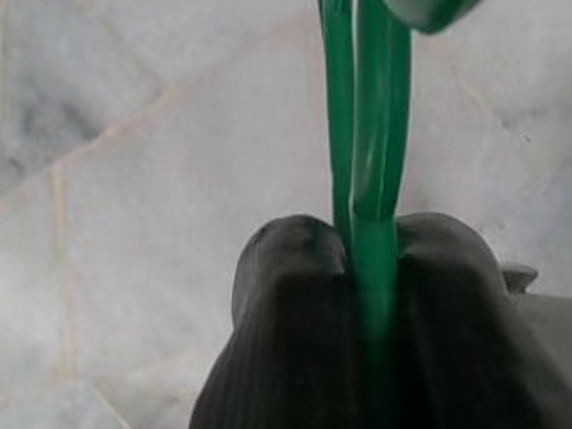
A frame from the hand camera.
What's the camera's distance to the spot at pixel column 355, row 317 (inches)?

2.7 inches

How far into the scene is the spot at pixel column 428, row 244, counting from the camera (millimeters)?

76 millimeters

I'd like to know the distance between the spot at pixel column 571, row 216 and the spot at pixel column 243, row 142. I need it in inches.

12.5 inches

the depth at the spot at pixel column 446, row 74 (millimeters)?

637 millimeters

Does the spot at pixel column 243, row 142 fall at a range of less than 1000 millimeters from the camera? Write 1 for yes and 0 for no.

1

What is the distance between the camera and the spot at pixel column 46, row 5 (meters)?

0.662 meters

